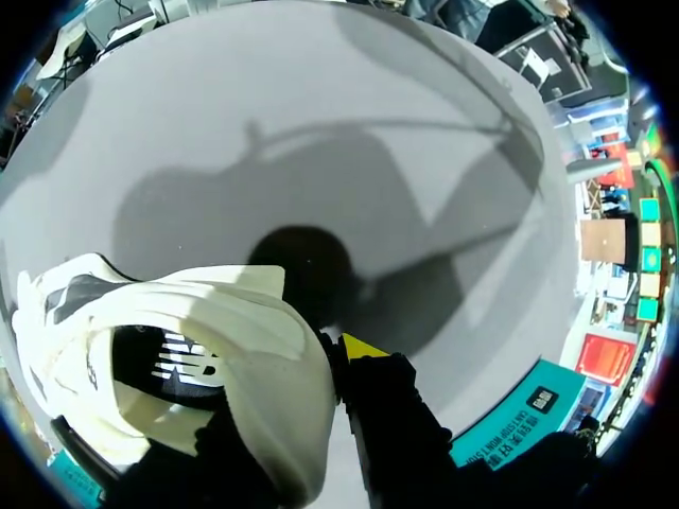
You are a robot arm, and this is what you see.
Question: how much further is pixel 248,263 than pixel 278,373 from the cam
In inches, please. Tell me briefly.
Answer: Just about 2.5 inches.

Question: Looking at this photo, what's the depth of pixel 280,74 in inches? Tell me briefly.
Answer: Roughly 5.3 inches.

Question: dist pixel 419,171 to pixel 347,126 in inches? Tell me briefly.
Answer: Roughly 2.7 inches.

